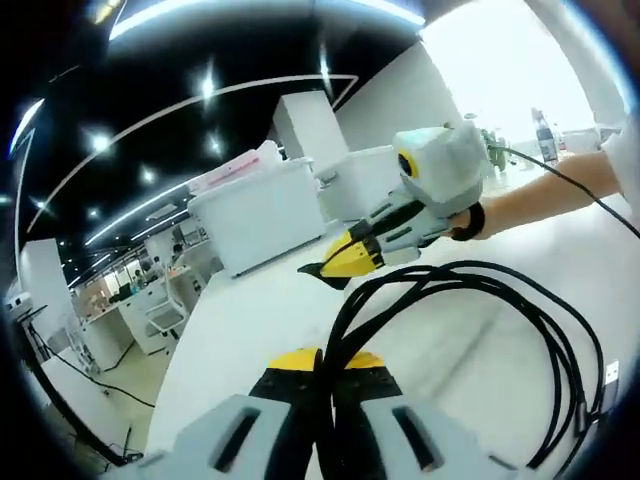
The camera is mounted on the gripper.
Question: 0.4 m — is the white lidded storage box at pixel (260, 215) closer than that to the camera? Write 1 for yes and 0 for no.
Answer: 0

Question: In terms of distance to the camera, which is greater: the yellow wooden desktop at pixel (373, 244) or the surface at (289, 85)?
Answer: yellow wooden desktop not visible

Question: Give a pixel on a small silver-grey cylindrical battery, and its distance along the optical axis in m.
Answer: not found

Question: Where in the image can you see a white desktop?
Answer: (250, 340)

